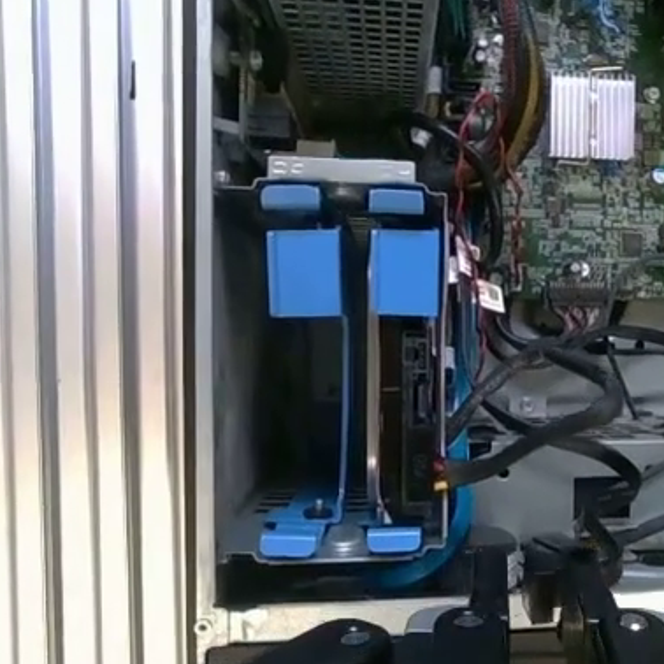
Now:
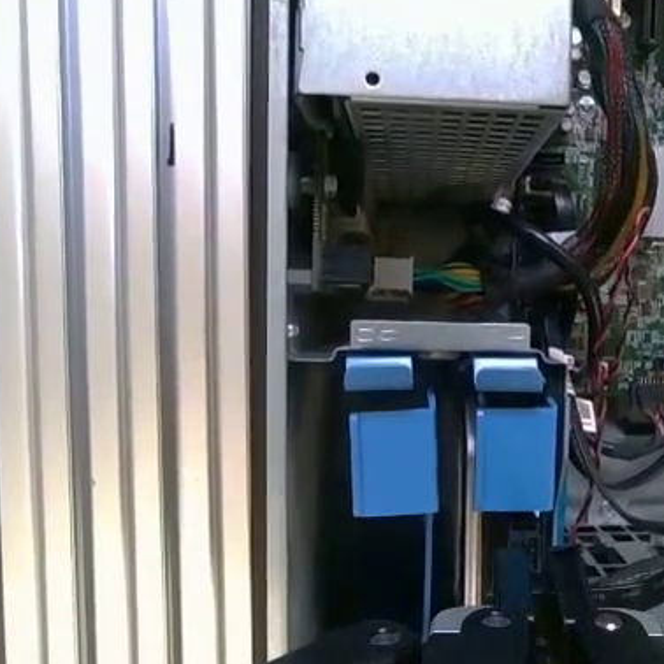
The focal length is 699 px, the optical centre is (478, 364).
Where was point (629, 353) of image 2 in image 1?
[542, 261]
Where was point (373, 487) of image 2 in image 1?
[286, 292]
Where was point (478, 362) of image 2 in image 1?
[372, 191]
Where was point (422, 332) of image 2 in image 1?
[326, 167]
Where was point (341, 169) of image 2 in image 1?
[267, 51]
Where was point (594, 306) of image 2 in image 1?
[496, 197]
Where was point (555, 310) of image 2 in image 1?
[467, 204]
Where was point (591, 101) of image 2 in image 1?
[502, 37]
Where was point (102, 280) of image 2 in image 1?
[70, 195]
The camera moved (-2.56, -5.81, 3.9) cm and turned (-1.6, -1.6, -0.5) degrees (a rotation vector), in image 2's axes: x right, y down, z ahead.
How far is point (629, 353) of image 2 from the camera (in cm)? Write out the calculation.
Same point in image 1: (542, 261)
Lens distortion: small
Without the rotation = (542, 261) rotated by (1.6, 1.6, 0.5) degrees = (563, 241)
Parallax in y = 241 - 353 = -112 px
Pixels from centre = 241 - 364 = -123 px
Depth = (focal length * move down - pixels from centre * move ahead) / parallax = (699 * (-5.81) - (-123) * 3.9) / (-112) = (-4061.19 - (-479.7)) / (-112) = -3581.49 / (-112) = 32.0 cm
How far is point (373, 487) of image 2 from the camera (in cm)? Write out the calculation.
Same point in image 1: (286, 292)
Lens distortion: small
Without the rotation = (286, 292) rotated by (1.6, 1.6, 0.5) degrees = (307, 271)
Parallax in y = 271 - 487 = -216 px
Pixels from centre = 271 - 364 = -93 px
Depth = (focal length * move down - pixels from centre * move ahead) / parallax = (699 * (-5.81) - (-93) * 3.9) / (-216) = (-4061.19 - (-362.7)) / (-216) = -3698.49 / (-216) = 17.1 cm
